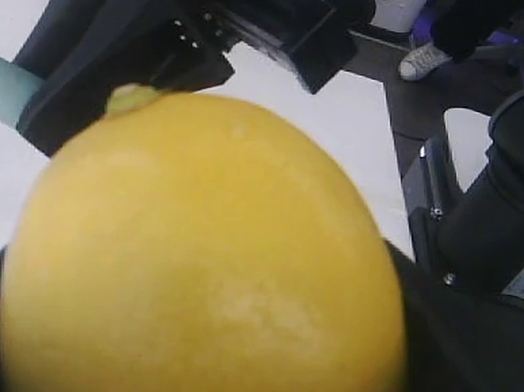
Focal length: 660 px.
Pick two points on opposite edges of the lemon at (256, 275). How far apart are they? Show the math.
Actual span ≈ 5.1 cm
Endpoints: (4, 275), (394, 275)
Span in the image = 394 - 4 = 390 px
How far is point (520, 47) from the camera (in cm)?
220.5
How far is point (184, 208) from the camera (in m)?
0.078
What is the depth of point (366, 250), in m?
0.085
